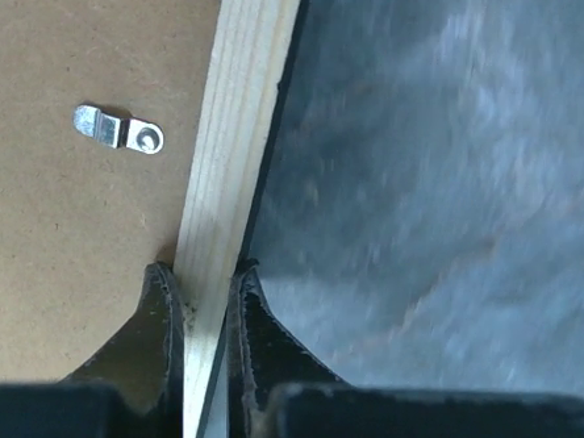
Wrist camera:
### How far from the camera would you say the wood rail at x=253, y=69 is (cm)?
approx. 12.0 cm

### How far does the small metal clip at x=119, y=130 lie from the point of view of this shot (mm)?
approx. 129 mm

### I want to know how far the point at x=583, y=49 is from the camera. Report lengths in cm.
approx. 12.4 cm

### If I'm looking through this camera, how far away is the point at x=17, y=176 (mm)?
approx. 140 mm

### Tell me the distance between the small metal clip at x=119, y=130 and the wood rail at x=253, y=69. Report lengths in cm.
approx. 3.5 cm

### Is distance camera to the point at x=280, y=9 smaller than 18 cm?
yep

